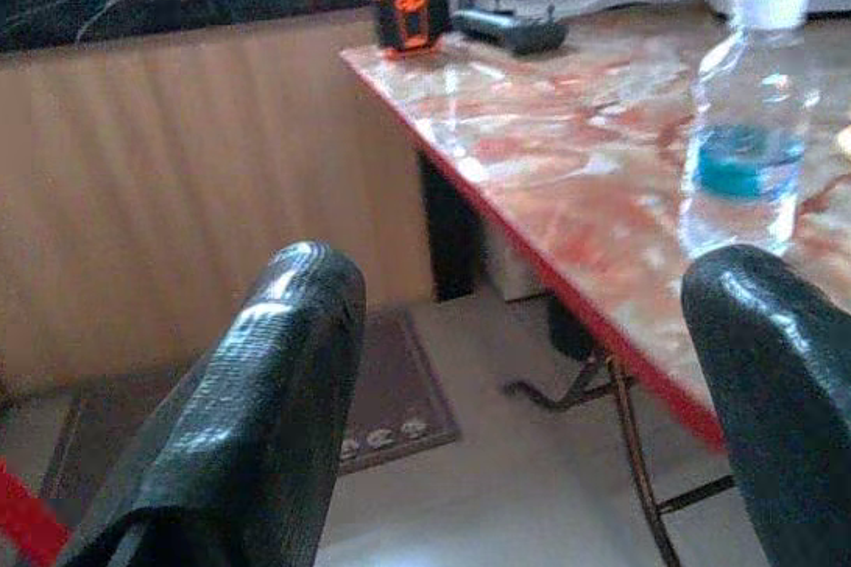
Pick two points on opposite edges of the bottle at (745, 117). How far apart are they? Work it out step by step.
True size ≈ 5.2 cm
Endpoints: (696, 113), (808, 124)
Apparent size = √((808 − 696)² + (124 − 113)²) = 113 px
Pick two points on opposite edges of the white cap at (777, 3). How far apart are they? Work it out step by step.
True size ≈ 3.3 cm
Endpoints: (733, 3), (808, 3)
Apparent size = 808 − 733 = 75 px
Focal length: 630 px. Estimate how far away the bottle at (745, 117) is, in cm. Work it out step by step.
Depth = focal length × true size / apparent size = 630 × 5.2 / 113 = 29.0 cm
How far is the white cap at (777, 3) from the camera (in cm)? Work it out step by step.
Depth = focal length × true size / apparent size = 630 × 3.3 / 75 = 27.7 cm
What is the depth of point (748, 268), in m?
0.09
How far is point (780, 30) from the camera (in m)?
0.29
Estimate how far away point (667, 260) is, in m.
0.34
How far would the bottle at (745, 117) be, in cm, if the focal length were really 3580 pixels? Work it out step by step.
Depth = focal length × true size / apparent size = 3580 × 5.2 / 113 = 164.7 cm
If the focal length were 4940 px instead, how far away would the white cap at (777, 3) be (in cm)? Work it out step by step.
Depth = focal length × true size / apparent size = 4940 × 3.3 / 75 = 217.4 cm
